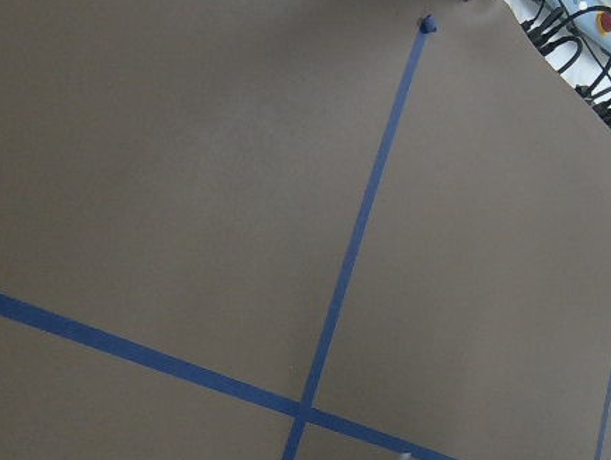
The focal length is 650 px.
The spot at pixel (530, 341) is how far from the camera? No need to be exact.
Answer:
roughly 60 cm
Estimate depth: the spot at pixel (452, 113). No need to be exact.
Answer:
roughly 55 cm
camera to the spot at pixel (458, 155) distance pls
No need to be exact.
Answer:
roughly 56 cm
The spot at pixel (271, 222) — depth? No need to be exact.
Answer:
roughly 44 cm
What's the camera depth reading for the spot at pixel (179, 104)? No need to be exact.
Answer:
roughly 40 cm
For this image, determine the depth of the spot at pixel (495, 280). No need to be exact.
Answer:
roughly 58 cm
